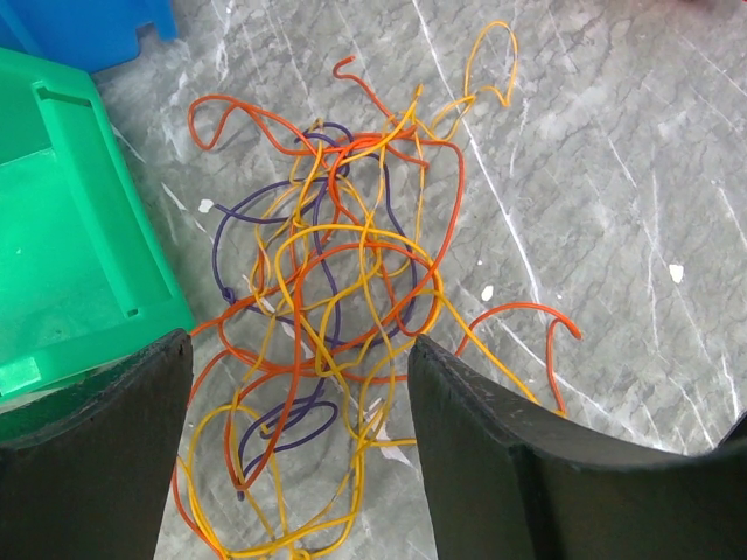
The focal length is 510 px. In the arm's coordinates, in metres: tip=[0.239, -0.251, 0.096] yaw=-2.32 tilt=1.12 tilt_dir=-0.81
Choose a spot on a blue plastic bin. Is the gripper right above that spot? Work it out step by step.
Blue plastic bin: at (72, 32)
Where the gripper would land: (283, 363)
Offset right in the image ≈ -0.093 m
Offset up in the image ≈ 0.128 m
Image right, in the arm's axes = (cos(yaw), sin(yaw)) = (cos(-2.32), sin(-2.32)) = (-0.681, -0.732)
Image up, in the arm's axes = (-sin(yaw), cos(yaw)) = (0.732, -0.681)
Move = offset right × image right + offset up × image up = -0.093 × (-0.681, -0.732) + 0.128 × (0.732, -0.681) = (0.157, -0.019) m
Target = tip + move = (0.239, -0.251) + (0.157, -0.019) = (0.396, -0.270) m
Length of the move = √(0.157² + (-0.019)²) = 0.158 m
Lined up (within 0.02 m)? 0.158 ≥ 0.02, so no
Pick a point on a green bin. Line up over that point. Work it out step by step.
Green bin: at (4, 286)
Where the gripper would land: (283, 363)
Offset right in the image ≈ -0.123 m
Offset up in the image ≈ 0.030 m
Image right, in the arm's axes = (cos(yaw), sin(yaw)) = (cos(-2.32), sin(-2.32)) = (-0.681, -0.732)
Image up, in the arm's axes = (-sin(yaw), cos(yaw)) = (0.732, -0.681)
Move = offset right × image right + offset up × image up = -0.123 × (-0.681, -0.732) + 0.030 × (0.732, -0.681) = (0.106, 0.070) m
Target = tip + move = (0.239, -0.251) + (0.106, 0.070) = (0.345, -0.181) m
Length of the move = √(0.106² + 0.070²) = 0.127 m
Lined up already (within 0.02 m)? 0.127 ≥ 0.02, so no
